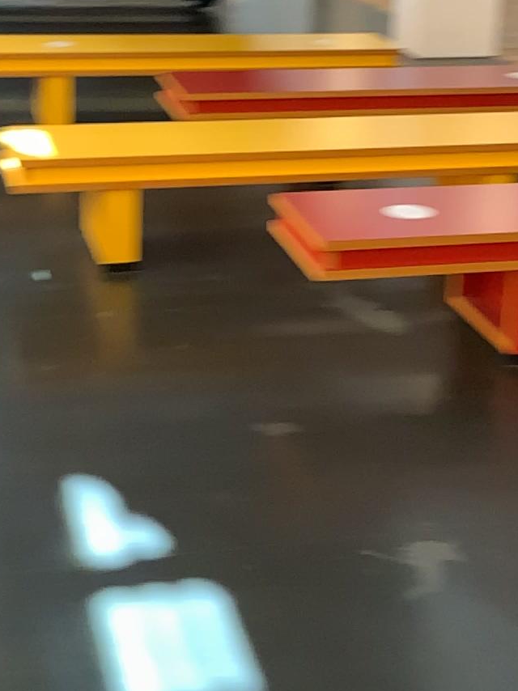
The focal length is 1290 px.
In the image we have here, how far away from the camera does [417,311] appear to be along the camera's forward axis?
446 centimetres

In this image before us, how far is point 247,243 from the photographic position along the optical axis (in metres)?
4.97

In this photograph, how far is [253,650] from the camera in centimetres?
270

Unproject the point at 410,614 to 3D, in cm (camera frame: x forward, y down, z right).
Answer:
(284, 56, 32)

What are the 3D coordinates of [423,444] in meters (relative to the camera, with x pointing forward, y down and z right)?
(3.56, 0.26, 0.44)

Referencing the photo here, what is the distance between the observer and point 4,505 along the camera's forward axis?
10.4 ft

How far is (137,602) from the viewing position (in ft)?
9.28

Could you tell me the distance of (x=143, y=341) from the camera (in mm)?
4105

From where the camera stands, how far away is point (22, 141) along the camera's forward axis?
4688mm

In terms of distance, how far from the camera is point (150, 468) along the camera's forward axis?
3377mm

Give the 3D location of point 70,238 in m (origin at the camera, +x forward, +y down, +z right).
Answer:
(4.91, -0.41, -0.72)

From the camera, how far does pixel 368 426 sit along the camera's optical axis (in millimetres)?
3651
